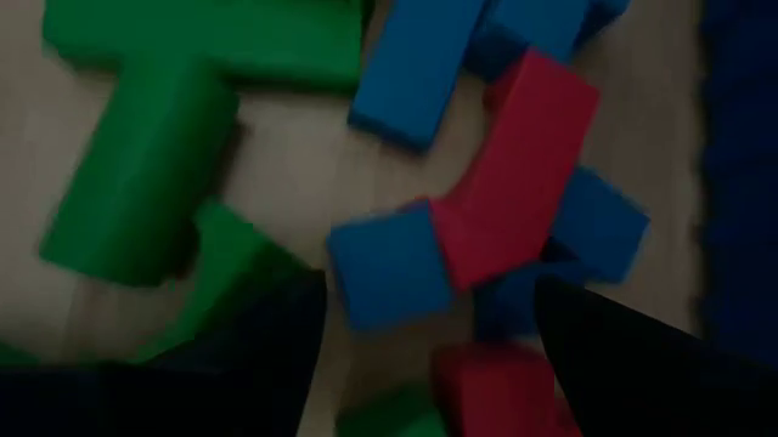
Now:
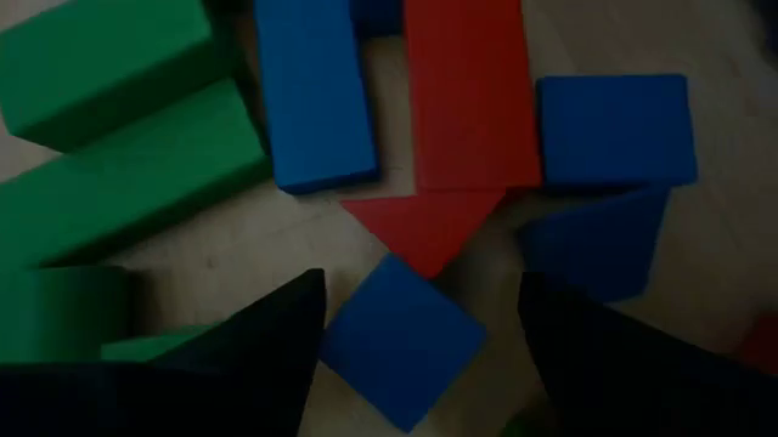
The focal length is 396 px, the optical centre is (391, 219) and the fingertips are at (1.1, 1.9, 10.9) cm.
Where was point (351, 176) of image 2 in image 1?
[405, 137]
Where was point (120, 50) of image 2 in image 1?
out of view
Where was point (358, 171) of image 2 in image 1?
[414, 136]
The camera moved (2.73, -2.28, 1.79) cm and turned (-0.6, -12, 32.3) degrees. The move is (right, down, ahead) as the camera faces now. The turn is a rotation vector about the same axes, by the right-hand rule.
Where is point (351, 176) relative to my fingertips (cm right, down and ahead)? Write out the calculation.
Match in image 1: (405, 137)
Lens distortion: small
Corrected for the turn = (405, 137) rotated by (0.6, 12, -32.3) degrees = (437, 114)
Parallax in x = 437 - 351 = 86 px
Pixels from centre = 437 - 391 = 46 px
Depth = (focal length × move right - pixels from centre × move ahead) / parallax = (396 × 2.73 - 46 × 1.79) / 86 = (1081.08 - 82.34) / 86 = 998.74 / 86 = 11.6 cm
Right of the camera = (x - centre x) × depth / focal length = (351 - 391) × 11.6 / 396 = -1.2 cm
Down from the camera = (y - centre y) × depth / focal length = (176 - 219) × 11.6 / 396 = -1.3 cm
Offset = (right, down, depth) - fingertips = (-1.2, -1.3, 11.6) - (1.1, 1.9, 10.9) = (-2.3, -3.2, 0.7) cm
Would the fingertips close on that exact spot? no
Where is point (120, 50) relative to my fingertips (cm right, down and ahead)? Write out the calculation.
Match in image 1: out of view, so can't triangulate
Depth by eye ≈ 10.2 cm
Right of the camera = (x - centre x) × depth / focal length = (120 - 391) × 10.2 / 396 = -7.0 cm
Down from the camera = (y - centre y) × depth / focal length = (50 - 219) × 10.2 / 396 = -4.4 cm
Offset = (right, down, depth) - fingertips = (-7.0, -4.4, 10.2) - (1.1, 1.9, 10.9) = (-8.1, -6.3, -0.7) cm
Would the fingertips close on that exact spot? no
